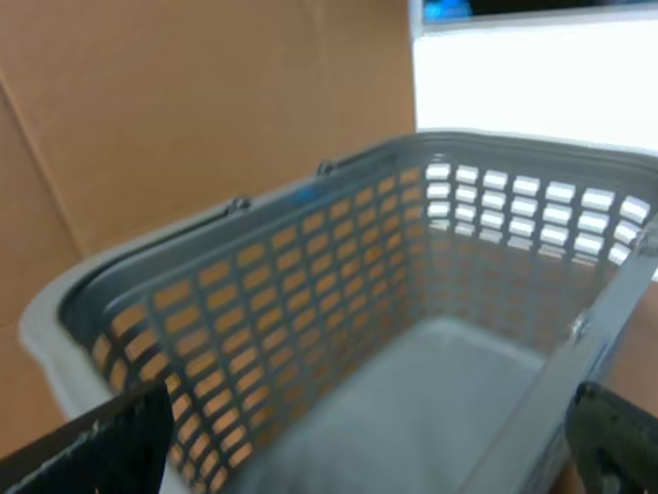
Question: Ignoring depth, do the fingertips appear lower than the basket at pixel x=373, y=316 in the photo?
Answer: yes

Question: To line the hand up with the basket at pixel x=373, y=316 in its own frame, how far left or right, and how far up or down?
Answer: right: 0.8 centimeters, down: 23.5 centimeters

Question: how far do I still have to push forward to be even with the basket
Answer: 36.9 centimeters

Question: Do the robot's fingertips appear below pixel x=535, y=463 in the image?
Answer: no

